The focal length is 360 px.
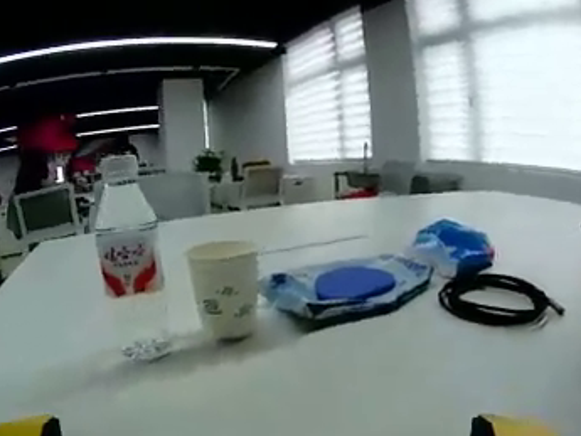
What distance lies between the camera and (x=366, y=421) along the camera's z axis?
0.662 ft

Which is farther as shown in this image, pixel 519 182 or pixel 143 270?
pixel 519 182

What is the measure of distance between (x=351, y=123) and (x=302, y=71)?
1.331 meters

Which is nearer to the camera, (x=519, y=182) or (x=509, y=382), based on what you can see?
(x=509, y=382)

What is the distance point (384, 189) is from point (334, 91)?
191.8 centimetres

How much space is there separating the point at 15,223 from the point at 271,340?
260.7 centimetres

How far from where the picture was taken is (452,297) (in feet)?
1.224

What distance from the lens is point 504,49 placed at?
2.137m

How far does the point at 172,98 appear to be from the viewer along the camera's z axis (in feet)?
18.807

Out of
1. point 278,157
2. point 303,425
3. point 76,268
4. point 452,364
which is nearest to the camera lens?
point 303,425

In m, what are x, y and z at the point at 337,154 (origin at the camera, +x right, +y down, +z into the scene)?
(0.569, -0.777, 4.251)

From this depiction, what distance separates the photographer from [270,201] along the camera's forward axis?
361.9 centimetres

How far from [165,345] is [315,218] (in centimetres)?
76.9

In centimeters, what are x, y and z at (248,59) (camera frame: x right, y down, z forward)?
(-68.3, -271.6, 564.1)

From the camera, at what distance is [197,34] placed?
4.134 m

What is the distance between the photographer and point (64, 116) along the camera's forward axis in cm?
286.2

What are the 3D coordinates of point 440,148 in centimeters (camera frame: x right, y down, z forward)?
(130.9, -62.7, 289.9)

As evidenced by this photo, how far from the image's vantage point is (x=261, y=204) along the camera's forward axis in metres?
3.571

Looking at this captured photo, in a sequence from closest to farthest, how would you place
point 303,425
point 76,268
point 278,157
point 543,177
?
point 303,425 → point 76,268 → point 543,177 → point 278,157

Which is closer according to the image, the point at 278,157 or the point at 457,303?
the point at 457,303

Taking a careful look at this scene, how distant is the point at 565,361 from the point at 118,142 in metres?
6.382

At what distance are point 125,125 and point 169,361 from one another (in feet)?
20.990

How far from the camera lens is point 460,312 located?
0.345 meters
